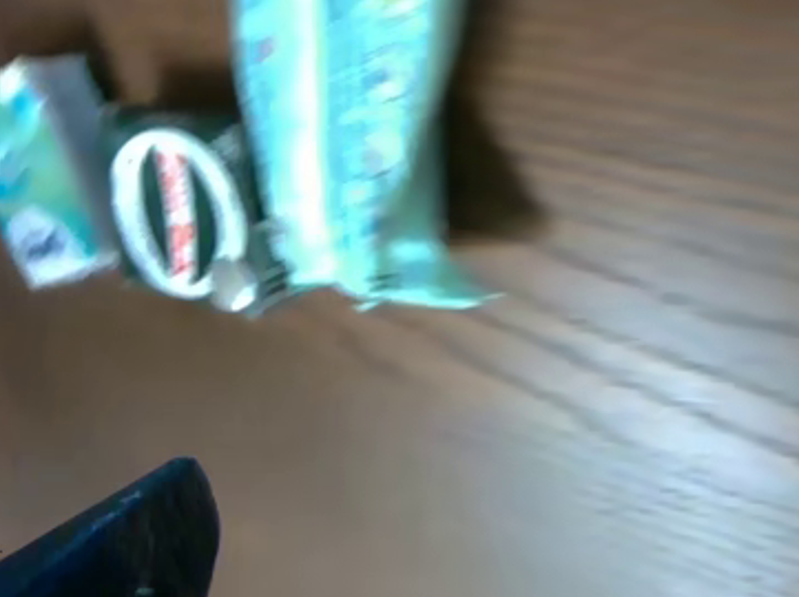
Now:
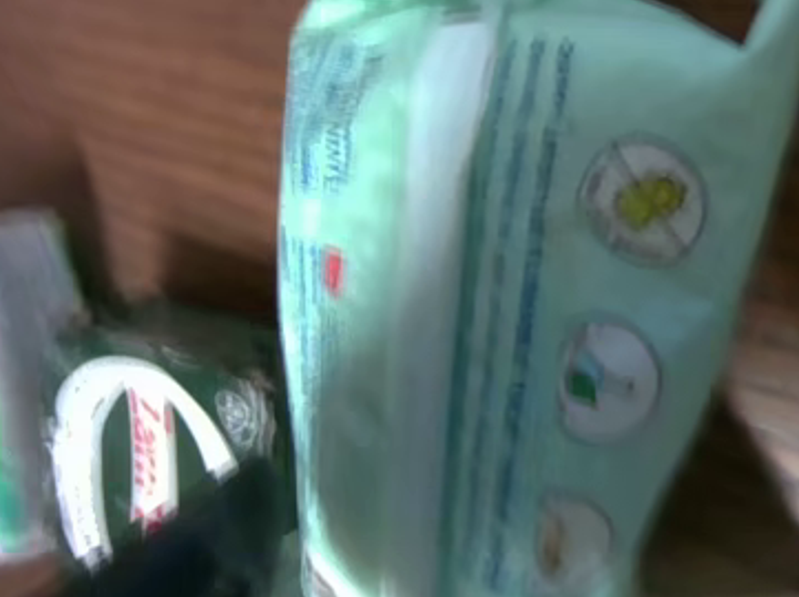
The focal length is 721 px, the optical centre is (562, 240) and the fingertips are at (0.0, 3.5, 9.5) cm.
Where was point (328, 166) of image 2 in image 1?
out of view
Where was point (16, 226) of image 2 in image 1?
[64, 63]
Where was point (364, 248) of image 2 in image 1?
[279, 35]
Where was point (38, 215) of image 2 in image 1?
[78, 55]
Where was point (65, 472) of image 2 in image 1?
[120, 208]
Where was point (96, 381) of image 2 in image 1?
[135, 148]
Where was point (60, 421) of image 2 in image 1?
[115, 178]
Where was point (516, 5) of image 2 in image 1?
out of view
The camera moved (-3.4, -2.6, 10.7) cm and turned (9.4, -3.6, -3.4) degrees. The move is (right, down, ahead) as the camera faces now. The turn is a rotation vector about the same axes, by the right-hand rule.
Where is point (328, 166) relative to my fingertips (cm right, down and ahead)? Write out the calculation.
Same point in image 1: out of view, so can't triangulate
Depth by eye ≈ 8.5 cm
Right of the camera = (x - centre x) × depth / focal length = (328 - 562) × 8.5 / 721 = -2.8 cm
Down from the camera = (y - centre y) × depth / focal length = (166 - 240) × 8.5 / 721 = -0.9 cm
From the fingertips = (right, down, depth) - fingertips = (-2.8, -0.9, 8.5) - (0.0, 3.5, 9.5) = (-2.8, -4.4, -1.0) cm
Between the fingers? no
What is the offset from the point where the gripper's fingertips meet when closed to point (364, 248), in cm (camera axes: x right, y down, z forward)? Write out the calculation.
Same point in image 1: (279, 35)
Lens distortion: small
Corrected for the turn = (279, 35) rotated by (-9.4, 3.6, 3.4) degrees = (347, 147)
Shift in y = 147 - 248 = -101 px
Pixels from centre = 147 - 240 = -93 px
Depth = (focal length × move down - pixels from centre × move ahead) / shift = (721 × (-2.6) - (-93) × 10.7) / (-101) = (-1874.6 - (-995.1)) / (-101) = -879.5 / (-101) = 8.7 cm
Right of the camera = (x - centre x) × depth / focal length = (364 - 562) × 8.7 / 721 = -2.4 cm
Down from the camera = (y - centre y) × depth / focal length = (248 - 240) × 8.7 / 721 = 0.1 cm
From the fingertips = (right, down, depth) - fingertips = (-2.4, 0.1, 8.7) - (0.0, 3.5, 9.5) = (-2.4, -3.4, -0.8) cm
Between the fingers? no
